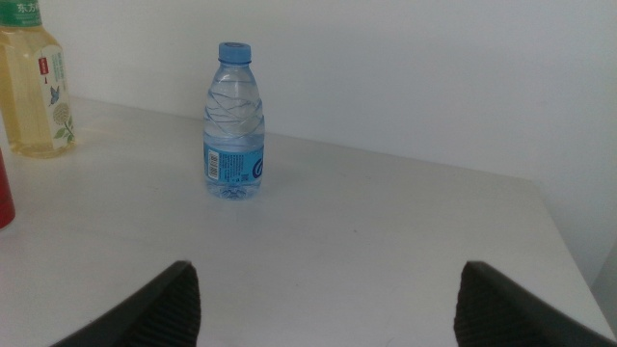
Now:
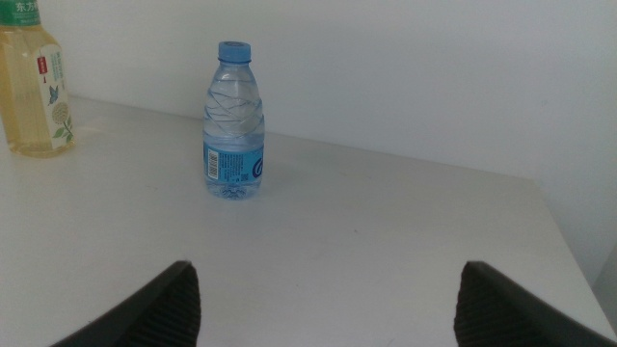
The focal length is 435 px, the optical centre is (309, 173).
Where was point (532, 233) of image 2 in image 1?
[531, 233]
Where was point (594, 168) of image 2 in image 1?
[593, 168]
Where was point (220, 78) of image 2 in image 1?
[220, 79]
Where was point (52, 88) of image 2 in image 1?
[53, 88]
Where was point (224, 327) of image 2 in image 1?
[224, 326]
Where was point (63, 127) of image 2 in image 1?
[64, 128]
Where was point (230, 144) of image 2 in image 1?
[231, 144]
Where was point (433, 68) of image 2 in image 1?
[432, 69]
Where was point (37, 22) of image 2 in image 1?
[38, 23]
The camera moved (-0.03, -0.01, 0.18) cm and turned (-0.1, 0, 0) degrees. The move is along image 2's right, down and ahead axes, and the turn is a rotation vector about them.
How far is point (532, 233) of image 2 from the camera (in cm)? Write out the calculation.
In image 1: (531, 233)
Lens distortion: small
Corrected for the turn = (531, 233) rotated by (0.1, 0, 0) degrees = (531, 232)
Disparity in x = 531 - 532 = -1 px, too small to triangulate
Depth ≈ 49.3 cm
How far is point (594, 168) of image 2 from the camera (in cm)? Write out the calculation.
In image 1: (593, 168)
Lens distortion: small
Corrected for the turn = (593, 168) rotated by (0.1, 0, 0) degrees = (593, 167)
Disparity in x = 593 - 594 = -1 px, too small to triangulate
Depth ≈ 60.1 cm
